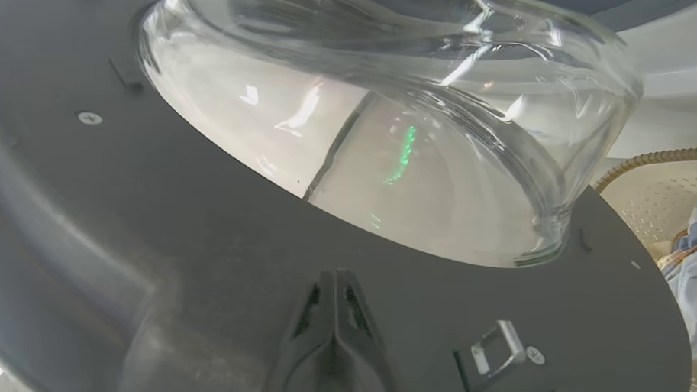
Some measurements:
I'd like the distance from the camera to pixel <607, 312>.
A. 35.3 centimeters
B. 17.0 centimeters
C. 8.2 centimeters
B
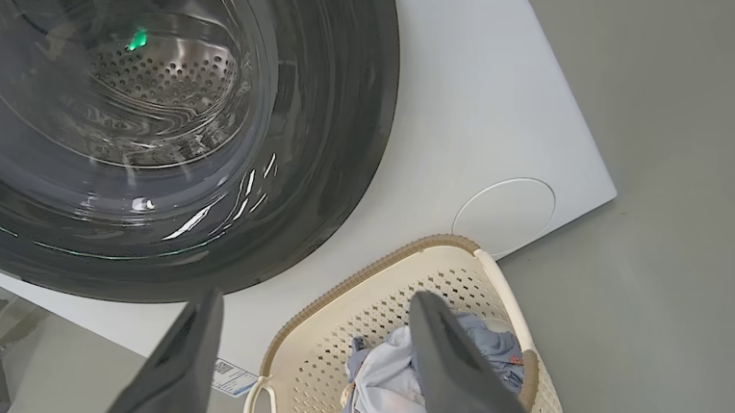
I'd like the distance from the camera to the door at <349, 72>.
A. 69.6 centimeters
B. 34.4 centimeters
B
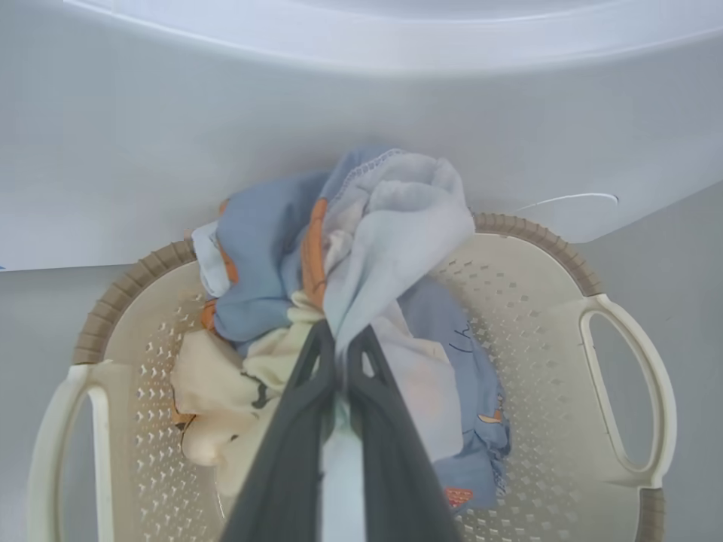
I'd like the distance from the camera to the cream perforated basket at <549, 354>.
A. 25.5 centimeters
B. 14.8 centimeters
A
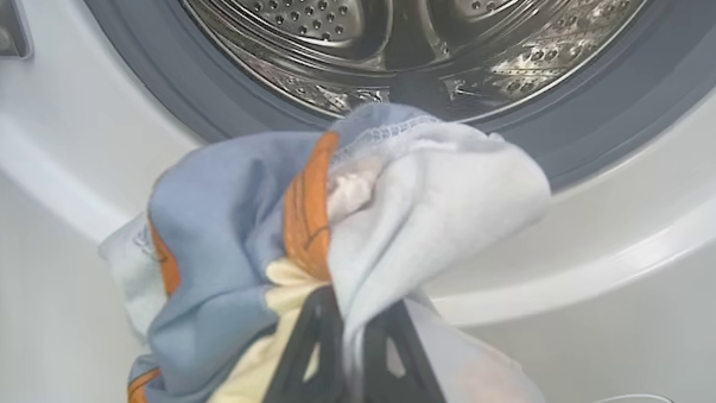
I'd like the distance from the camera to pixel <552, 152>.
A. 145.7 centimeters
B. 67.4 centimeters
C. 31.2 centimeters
C
